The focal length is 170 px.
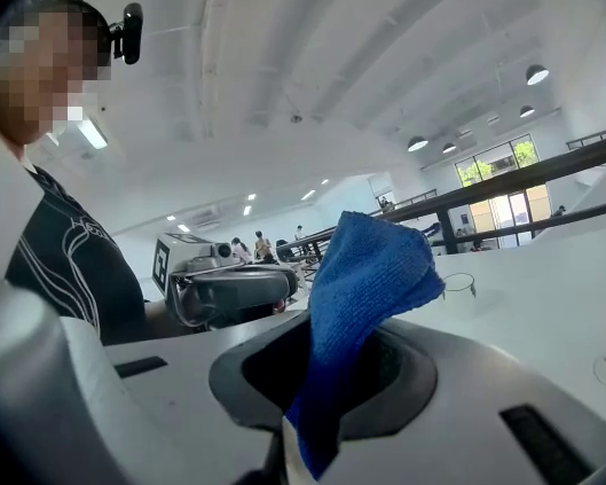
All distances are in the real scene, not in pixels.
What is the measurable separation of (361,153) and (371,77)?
2143 millimetres

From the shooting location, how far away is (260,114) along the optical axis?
3.004 m

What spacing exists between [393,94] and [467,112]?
3.048m

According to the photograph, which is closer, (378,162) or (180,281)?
(180,281)

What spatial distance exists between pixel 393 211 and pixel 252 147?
11.194ft

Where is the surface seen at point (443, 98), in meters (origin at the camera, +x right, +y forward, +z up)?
(3.821, 2.876, 4.018)

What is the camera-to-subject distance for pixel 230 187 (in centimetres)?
332.7

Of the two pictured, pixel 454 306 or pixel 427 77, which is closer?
pixel 454 306

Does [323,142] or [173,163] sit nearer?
[173,163]

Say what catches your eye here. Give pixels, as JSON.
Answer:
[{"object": "cloth", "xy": [364, 286]}, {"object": "mug", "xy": [458, 283]}]

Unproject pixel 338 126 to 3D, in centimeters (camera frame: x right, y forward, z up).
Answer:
(90.3, 405.2, 316.4)

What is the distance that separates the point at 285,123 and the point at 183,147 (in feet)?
7.434

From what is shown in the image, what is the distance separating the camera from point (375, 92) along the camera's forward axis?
3.000 meters

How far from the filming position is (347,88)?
2885 millimetres

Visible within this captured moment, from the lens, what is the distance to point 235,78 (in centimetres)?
200.9

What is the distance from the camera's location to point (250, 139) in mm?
3293

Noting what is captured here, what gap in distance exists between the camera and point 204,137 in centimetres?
285.9

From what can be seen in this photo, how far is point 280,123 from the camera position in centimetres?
346.6
